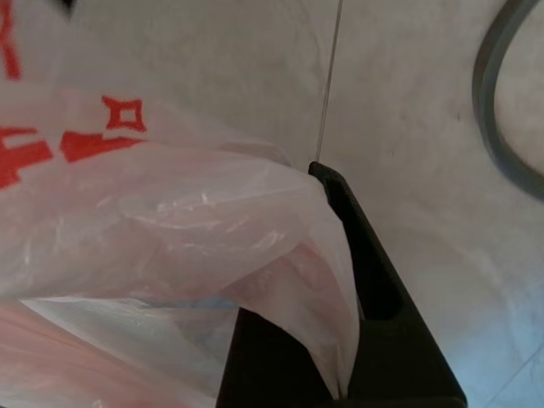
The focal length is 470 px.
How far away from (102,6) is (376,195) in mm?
295

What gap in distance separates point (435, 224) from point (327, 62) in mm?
202

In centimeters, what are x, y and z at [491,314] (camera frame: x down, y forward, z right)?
(12.8, 54.0, 25.4)

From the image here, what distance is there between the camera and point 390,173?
1.419 feet

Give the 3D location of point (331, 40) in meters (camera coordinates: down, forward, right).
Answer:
(-0.126, 0.354, 0.046)

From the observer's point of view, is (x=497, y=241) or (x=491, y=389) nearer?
(x=497, y=241)

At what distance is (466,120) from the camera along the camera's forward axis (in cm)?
37.8

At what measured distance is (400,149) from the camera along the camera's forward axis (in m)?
0.41

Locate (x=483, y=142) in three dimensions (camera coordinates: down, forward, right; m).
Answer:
(-0.052, 0.387, 0.176)

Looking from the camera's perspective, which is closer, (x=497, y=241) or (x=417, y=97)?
(x=417, y=97)

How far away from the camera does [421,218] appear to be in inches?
18.20

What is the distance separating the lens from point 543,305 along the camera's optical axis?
1.675ft

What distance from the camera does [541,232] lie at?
0.44 m

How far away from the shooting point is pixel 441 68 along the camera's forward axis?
0.35 meters

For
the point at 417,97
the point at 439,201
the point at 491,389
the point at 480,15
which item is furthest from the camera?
the point at 491,389

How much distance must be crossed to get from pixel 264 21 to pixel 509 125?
0.696 ft

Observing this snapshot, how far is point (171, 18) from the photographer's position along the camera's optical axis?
36.9cm

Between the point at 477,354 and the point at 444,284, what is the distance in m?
0.15

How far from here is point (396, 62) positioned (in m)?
0.36

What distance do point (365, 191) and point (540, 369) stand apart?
0.36 meters

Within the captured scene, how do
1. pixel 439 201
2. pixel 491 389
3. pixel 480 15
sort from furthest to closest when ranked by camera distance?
pixel 491 389
pixel 439 201
pixel 480 15

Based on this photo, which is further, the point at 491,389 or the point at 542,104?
the point at 491,389
